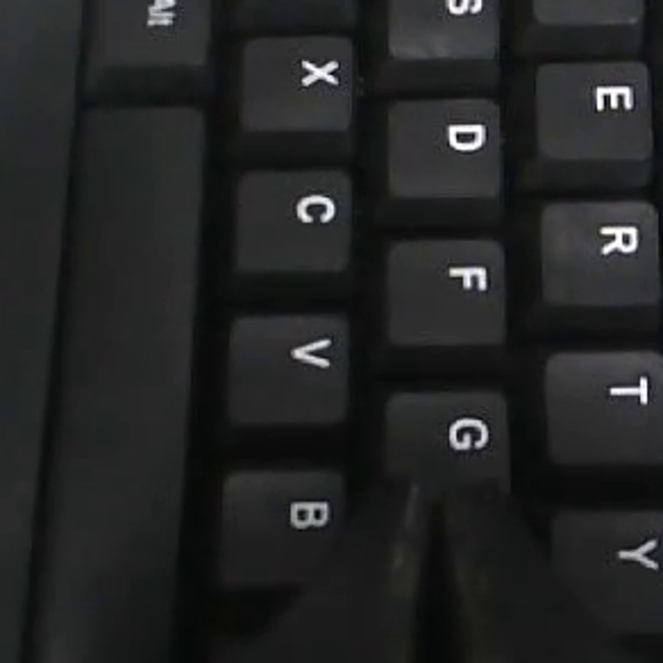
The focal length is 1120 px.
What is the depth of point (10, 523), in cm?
13.4
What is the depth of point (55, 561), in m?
0.131
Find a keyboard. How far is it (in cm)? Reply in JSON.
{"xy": [573, 157], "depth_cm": 14.0}
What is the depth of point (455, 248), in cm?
13.8
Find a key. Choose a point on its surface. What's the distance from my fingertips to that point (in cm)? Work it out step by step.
Where the fingertips would meet: at (433, 617), depth ≈ 12.0 cm
Key: at (150, 44), depth ≈ 14.8 cm
Ahead = object depth - fingertip depth = 14.8 - 12.0 = 2.8 cm
Right of the fingertips ≈ -3.7 cm
Down from the fingertips ≈ -6.8 cm
Total distance = √(ahead² + right² + down²) = √(2.8² + (-3.7)² + (-6.8)²) = 8.2 cm
